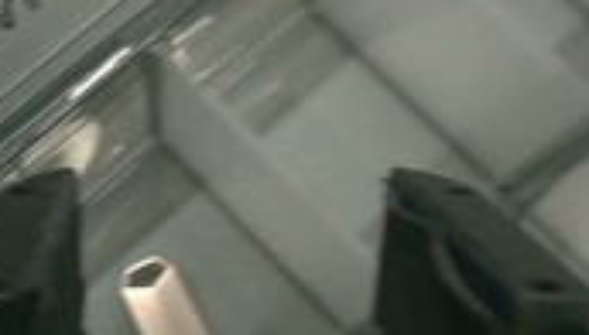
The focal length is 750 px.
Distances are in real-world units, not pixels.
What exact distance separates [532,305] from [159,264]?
92mm

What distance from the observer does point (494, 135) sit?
0.537 ft

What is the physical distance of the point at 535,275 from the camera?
86 millimetres

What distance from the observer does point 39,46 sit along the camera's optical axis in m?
0.151

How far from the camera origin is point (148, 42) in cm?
13.1

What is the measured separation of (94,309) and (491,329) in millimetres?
94

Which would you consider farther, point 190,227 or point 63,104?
point 190,227

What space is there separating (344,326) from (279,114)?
5.0cm

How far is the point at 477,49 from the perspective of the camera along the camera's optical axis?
0.150 metres

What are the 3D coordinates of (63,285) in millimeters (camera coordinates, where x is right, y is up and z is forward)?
(-29, -15, 91)

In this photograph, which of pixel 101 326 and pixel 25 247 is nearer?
pixel 25 247

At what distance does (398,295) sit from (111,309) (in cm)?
7.1

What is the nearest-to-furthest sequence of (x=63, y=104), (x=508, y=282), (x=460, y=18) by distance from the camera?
(x=508, y=282)
(x=63, y=104)
(x=460, y=18)

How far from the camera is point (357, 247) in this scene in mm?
117

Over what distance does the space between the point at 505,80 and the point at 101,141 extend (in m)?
0.082

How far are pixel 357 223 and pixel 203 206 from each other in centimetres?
3.4

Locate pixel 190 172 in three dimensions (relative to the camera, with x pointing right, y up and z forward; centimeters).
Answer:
(-2.3, -0.1, 16.4)

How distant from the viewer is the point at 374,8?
164 mm

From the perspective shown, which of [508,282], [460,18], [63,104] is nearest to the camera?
[508,282]

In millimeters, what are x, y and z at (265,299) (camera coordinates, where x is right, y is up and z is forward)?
(-6, -28, 158)

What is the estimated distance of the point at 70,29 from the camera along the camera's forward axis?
153 millimetres

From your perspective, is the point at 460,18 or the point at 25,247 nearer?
the point at 25,247

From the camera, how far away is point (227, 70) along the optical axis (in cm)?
17.4
